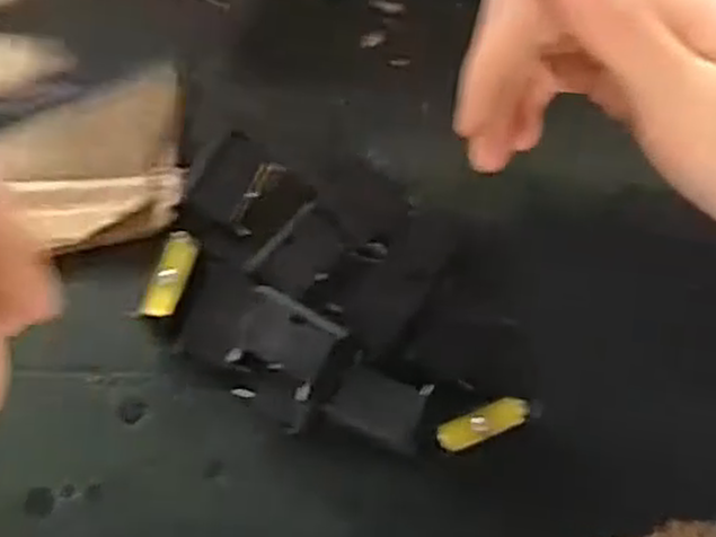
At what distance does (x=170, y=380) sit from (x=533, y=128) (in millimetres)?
160

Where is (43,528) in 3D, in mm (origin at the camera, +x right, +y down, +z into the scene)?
(-111, 92, 311)

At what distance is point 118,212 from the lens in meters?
0.33

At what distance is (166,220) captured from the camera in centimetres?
32.8

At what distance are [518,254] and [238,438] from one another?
0.12m

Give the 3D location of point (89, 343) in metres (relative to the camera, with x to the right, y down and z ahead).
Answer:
(-0.098, 0.027, 0.321)

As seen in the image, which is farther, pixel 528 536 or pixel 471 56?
pixel 528 536

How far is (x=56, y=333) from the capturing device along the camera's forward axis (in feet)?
1.05

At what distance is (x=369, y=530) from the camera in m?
0.30

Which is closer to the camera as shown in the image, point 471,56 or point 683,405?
point 471,56

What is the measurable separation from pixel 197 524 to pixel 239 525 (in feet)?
0.05

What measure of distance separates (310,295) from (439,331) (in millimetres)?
50

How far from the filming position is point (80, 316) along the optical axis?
1.053 feet

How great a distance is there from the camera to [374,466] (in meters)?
0.31

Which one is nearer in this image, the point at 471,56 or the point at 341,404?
the point at 471,56

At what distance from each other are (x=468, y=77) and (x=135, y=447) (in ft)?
0.60

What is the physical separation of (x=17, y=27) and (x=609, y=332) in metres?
0.24

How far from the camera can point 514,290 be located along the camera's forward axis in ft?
1.06

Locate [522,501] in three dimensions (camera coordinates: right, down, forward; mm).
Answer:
(59, 83, 310)

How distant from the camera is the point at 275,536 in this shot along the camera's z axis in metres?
0.31

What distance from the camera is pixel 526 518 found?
309 mm
